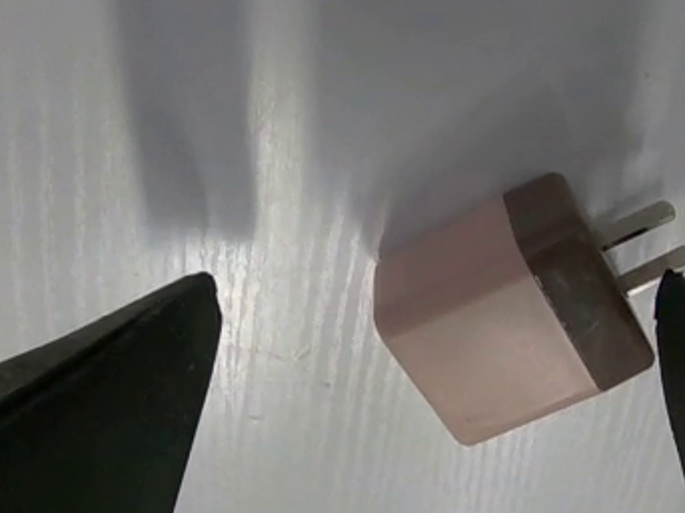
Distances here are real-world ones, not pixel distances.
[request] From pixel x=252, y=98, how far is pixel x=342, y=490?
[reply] 4.1 inches
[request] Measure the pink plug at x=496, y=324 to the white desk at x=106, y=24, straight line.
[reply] 3.6 inches
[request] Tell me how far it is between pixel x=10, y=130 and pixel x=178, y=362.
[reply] 2.3 inches
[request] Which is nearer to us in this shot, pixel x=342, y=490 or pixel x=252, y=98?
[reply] pixel x=252, y=98
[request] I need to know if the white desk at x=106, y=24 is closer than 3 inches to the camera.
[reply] no
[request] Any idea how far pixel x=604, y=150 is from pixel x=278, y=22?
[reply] 2.8 inches
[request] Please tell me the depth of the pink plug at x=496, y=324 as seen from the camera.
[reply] 5.8 inches
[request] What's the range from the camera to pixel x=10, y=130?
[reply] 6.3 inches
